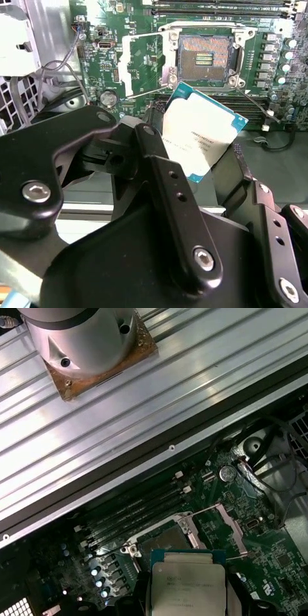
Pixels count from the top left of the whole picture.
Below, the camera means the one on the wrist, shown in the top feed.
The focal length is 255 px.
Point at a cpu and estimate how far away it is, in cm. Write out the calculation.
Pixel: (200, 138)
Edges: (165, 112), (223, 153)
Size in the image = √((223 - 165)² + (153 - 112)²) = 71 px
Physical size ≈ 4.1 cm
Depth = focal length × physical size / size in the image = 255 × 4.1 / 71 = 14.7 cm
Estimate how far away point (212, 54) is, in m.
0.281
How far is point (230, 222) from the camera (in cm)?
9.6
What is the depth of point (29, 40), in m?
0.207
